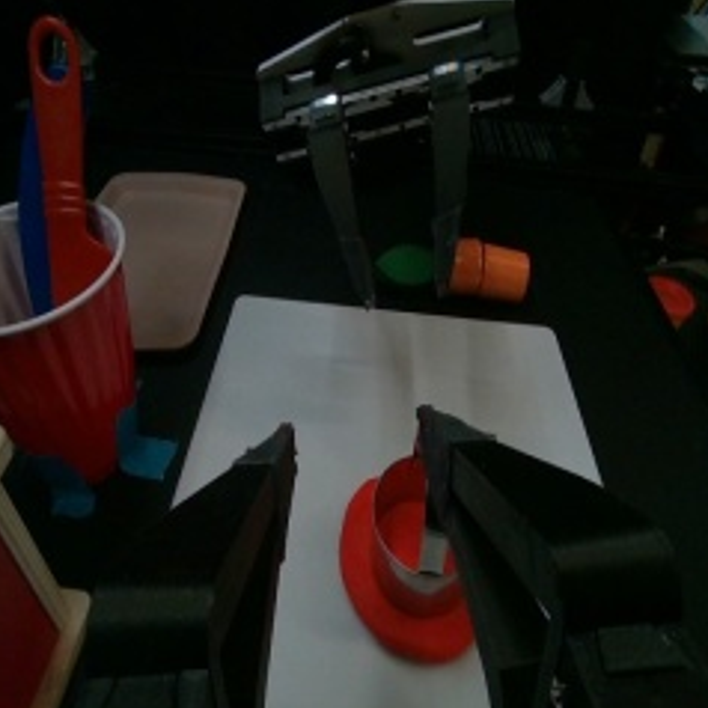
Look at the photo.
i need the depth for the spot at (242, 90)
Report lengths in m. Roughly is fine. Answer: The spot at (242, 90) sits about 0.63 metres away.
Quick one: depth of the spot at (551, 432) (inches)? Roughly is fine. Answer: I'd say 13 inches.
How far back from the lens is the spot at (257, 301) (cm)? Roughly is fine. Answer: 39 centimetres or so.
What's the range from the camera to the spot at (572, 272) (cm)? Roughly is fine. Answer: Somewhere near 44 centimetres.
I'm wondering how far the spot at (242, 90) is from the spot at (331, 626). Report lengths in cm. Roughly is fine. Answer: About 56 centimetres, straight-line.
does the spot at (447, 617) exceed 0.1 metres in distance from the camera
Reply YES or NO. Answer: YES.
